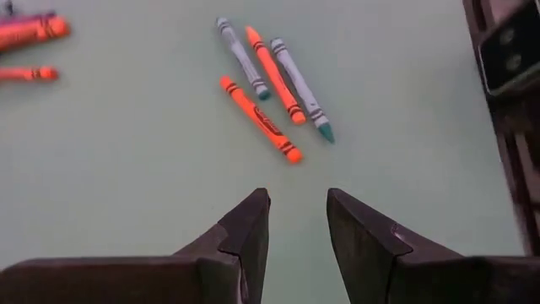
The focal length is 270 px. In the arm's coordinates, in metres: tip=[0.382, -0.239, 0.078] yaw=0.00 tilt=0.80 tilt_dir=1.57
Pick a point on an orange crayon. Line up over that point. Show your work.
Orange crayon: at (278, 138)
Where the gripper would land: (289, 230)
Offset right in the image ≈ -0.006 m
Offset up in the image ≈ 0.058 m
Image right, in the arm's axes = (cos(yaw), sin(yaw)) = (cos(0.00), sin(0.00)) = (1.000, 0.000)
Image up, in the arm's axes = (-sin(yaw), cos(yaw)) = (0.000, 1.000)
Move = offset right · image right + offset up · image up = -0.006 · (1.000, 0.000) + 0.058 · (0.000, 1.000) = (-0.006, 0.058) m
Goal = tip + move = (0.382, -0.239) + (-0.006, 0.058) = (0.376, -0.181) m
Length of the move = √((-0.006)² + 0.058²) = 0.058 m
Lined up before the move (within 0.02 m)? 0.058 ≥ 0.02, so no
